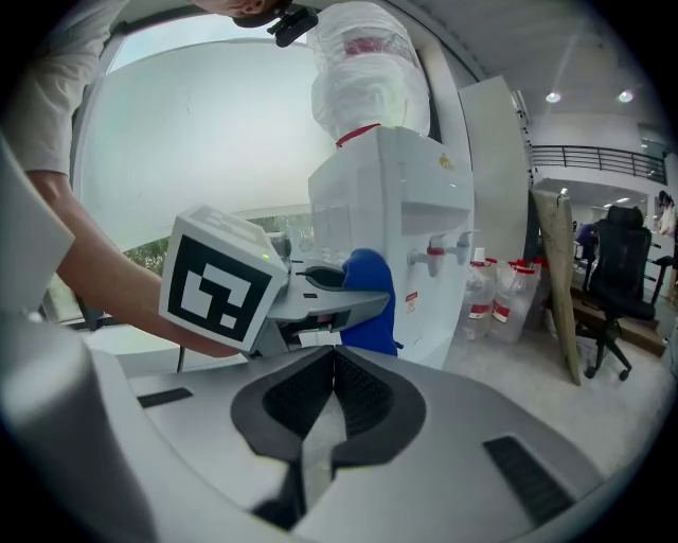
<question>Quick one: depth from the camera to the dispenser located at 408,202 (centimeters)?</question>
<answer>Maybe 17.9 cm.</answer>
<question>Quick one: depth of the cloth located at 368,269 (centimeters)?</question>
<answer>Maybe 17.1 cm.</answer>
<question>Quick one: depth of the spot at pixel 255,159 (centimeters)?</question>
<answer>Maybe 64.0 cm.</answer>
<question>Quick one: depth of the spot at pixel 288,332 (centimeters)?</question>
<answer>Maybe 11.7 cm.</answer>
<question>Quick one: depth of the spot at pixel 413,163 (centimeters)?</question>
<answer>Maybe 16.9 cm.</answer>
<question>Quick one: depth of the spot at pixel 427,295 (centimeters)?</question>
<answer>Maybe 29.3 cm.</answer>
